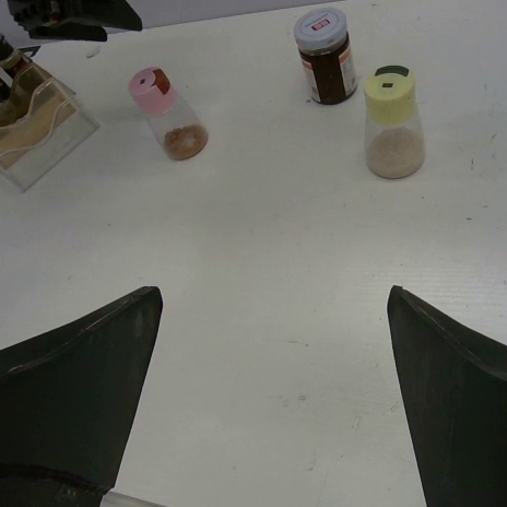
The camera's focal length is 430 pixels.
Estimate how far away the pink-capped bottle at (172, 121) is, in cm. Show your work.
Real size ≈ 11.6 cm
Opposite edges: (140, 72), (194, 154)
Apparent size = √((194 - 140)² + (154 - 72)²) = 98 px
Distance from the camera = focal length · real size / apparent size = 430 · 11.6 / 98 = 50.9 cm
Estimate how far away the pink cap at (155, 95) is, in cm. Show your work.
Real size ≈ 5.4 cm
Opposite edges: (140, 72), (165, 110)
Apparent size = √((165 - 140)² + (110 - 72)²) = 45 px
Distance from the camera = focal length · real size / apparent size = 430 · 5.4 / 45 = 51.6 cm
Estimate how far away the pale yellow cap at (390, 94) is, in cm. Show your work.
Real size ≈ 5.4 cm
Opposite edges: (390, 66), (390, 124)
Apparent size = 124 - 66 = 58 px
Distance from the camera = focal length · real size / apparent size = 430 · 5.4 / 58 = 40.0 cm
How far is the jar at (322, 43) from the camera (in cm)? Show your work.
Real size ≈ 10.8 cm
Opposite edges: (317, 10), (333, 104)
Apparent size = √((333 - 317)² + (104 - 10)²) = 95 px
Distance from the camera = focal length · real size / apparent size = 430 · 10.8 / 95 = 48.9 cm
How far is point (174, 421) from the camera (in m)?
0.397
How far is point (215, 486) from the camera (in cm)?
36.0
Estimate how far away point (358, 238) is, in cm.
44.1
